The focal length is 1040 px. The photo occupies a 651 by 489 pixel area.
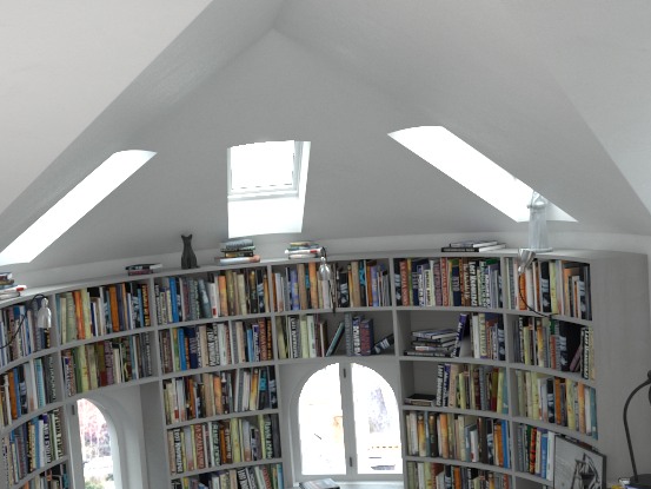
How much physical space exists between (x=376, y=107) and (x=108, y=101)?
9.77ft

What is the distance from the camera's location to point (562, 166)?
19.0 ft

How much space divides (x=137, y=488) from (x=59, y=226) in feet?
7.65

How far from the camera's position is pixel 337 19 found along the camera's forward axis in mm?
5059

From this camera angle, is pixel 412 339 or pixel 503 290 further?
pixel 412 339

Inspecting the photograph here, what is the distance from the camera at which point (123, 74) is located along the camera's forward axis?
369 centimetres

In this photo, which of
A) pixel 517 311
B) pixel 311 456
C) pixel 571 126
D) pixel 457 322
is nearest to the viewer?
pixel 571 126

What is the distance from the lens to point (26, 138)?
405 cm

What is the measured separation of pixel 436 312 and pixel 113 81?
480 cm

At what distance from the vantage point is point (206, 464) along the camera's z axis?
7.96 metres

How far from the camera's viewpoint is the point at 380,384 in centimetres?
3294

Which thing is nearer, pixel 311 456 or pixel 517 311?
pixel 517 311

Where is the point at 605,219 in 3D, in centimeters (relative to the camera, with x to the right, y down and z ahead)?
(172, -15, 668)

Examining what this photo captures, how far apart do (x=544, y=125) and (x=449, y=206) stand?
2612 millimetres

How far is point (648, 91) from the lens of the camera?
173 inches

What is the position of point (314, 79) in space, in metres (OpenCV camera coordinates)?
(-0.07, -1.02, 6.50)

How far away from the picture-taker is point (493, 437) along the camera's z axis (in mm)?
7626

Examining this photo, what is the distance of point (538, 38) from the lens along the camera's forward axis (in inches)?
152

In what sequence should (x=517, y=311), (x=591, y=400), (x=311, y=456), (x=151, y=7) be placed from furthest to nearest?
1. (x=311, y=456)
2. (x=517, y=311)
3. (x=591, y=400)
4. (x=151, y=7)

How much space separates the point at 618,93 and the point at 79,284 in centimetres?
418

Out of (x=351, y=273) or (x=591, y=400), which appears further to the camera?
(x=351, y=273)

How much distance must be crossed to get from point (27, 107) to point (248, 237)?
443cm

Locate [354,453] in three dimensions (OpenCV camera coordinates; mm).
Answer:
(237, 1705, 8555)
